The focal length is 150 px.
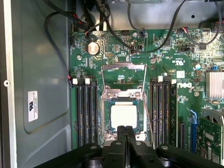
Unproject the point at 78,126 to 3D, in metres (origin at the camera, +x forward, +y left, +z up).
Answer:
(0.262, 0.058, -0.074)

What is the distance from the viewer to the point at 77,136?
10.34 inches

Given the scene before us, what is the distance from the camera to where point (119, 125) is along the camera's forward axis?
251 millimetres

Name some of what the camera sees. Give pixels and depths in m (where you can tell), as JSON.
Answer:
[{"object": "socket", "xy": [105, 108], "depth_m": 0.258}, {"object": "cpu", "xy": [124, 115], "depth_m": 0.249}, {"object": "green motherboard", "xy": [117, 42]}]

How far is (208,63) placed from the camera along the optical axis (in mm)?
248

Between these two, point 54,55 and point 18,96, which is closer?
point 18,96

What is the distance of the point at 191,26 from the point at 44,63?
0.798 ft

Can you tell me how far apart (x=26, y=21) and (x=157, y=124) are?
22.9 cm

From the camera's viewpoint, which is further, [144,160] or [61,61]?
[61,61]

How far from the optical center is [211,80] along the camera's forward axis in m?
0.237

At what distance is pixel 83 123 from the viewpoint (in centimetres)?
26.1

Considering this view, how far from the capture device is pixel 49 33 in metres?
0.186

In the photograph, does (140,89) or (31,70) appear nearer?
(31,70)

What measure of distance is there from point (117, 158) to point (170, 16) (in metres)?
0.258

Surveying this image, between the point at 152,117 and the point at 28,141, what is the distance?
0.598ft

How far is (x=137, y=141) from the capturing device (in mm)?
116

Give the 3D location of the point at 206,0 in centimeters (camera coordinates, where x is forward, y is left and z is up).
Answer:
(20.3, -12.5, 11.1)

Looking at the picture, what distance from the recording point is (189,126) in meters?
0.252
